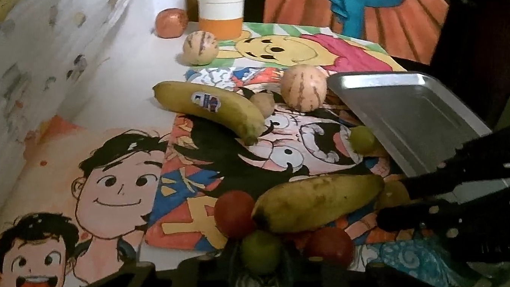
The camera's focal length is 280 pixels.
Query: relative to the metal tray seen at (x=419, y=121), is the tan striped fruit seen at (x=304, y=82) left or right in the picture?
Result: left
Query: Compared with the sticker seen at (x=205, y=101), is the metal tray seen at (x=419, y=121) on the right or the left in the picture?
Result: right
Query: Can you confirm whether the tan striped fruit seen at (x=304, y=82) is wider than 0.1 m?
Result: no
